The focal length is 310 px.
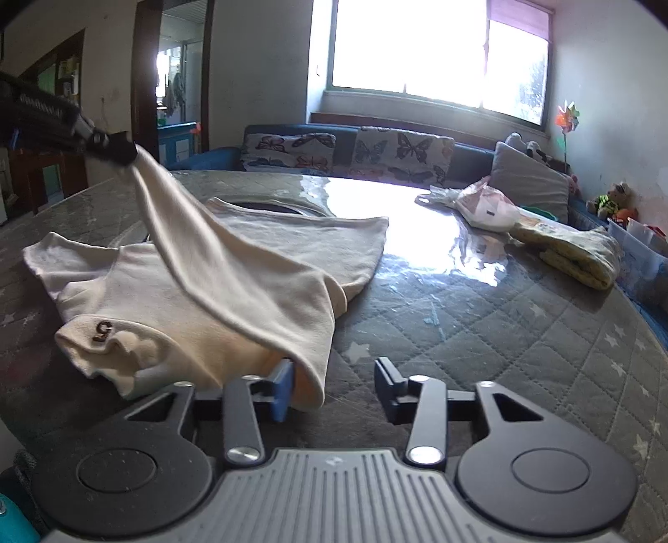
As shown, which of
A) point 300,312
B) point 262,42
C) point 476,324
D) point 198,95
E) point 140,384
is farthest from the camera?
point 198,95

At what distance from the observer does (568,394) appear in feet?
0.58

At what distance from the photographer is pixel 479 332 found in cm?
24.0

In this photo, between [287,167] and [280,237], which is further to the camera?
[287,167]

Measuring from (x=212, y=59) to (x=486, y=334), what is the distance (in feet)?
8.14

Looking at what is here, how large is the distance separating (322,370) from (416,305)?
13.5 centimetres

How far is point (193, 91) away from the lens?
3206mm

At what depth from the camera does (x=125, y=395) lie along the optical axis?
0.478 feet

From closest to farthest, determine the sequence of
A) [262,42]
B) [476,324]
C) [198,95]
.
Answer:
1. [476,324]
2. [262,42]
3. [198,95]

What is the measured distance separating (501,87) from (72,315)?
3.12 meters

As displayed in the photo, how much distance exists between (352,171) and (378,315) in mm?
1705

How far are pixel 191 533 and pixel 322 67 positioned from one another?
2739 millimetres

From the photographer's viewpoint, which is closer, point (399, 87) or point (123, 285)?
point (123, 285)

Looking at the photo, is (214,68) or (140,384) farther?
(214,68)

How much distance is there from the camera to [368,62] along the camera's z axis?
218.4cm

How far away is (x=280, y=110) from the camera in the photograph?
1.87 meters

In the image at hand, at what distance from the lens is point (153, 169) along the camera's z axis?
0.18 meters

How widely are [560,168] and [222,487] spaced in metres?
2.65

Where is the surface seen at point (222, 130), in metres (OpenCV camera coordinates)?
(-0.818, -1.174, 1.987)

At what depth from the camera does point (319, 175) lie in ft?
5.73

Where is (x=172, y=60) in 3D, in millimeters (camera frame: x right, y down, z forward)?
(-2129, -3033, 2867)

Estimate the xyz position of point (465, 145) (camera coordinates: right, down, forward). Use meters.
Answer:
(0.847, -0.917, 1.712)

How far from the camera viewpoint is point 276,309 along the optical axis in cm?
18.5
